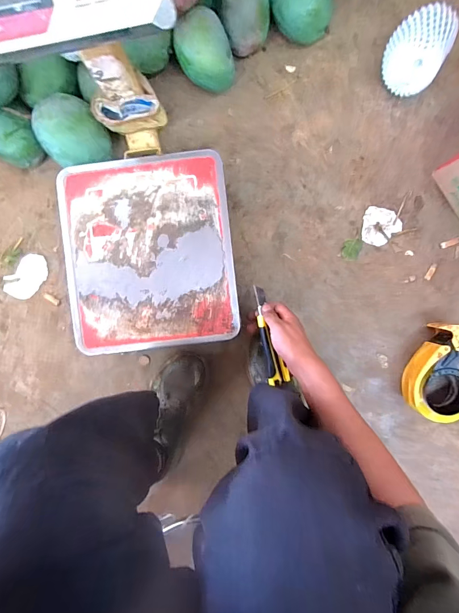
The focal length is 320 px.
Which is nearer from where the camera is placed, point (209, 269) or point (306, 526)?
point (306, 526)

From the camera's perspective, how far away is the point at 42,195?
66.8 cm

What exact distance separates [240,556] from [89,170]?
600mm

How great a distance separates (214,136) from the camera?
646 millimetres

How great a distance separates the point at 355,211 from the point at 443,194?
0.16 meters

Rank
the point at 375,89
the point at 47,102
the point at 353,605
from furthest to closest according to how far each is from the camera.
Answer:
1. the point at 375,89
2. the point at 47,102
3. the point at 353,605

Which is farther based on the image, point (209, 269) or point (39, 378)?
point (39, 378)

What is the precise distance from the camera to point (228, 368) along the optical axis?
2.148 ft

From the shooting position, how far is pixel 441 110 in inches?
24.66

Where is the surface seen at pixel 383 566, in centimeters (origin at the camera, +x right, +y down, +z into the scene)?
(8.8, 14.9, 18.0)

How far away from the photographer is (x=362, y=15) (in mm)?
633

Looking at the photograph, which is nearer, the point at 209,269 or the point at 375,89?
the point at 209,269

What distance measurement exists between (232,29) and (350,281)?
49.9cm

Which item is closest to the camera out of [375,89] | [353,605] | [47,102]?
[353,605]

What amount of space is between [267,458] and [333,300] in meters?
0.47

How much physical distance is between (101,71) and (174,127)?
19.1cm

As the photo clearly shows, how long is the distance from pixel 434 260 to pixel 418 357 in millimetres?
192

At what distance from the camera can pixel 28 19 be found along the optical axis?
33.9 centimetres

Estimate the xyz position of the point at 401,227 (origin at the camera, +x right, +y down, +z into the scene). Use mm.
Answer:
(334, -152, 624)

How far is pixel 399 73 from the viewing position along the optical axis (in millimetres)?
587

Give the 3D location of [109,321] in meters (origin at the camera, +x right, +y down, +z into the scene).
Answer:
(-0.211, 0.026, 0.568)

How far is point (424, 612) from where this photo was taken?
229 millimetres

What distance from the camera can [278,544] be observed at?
0.569 feet
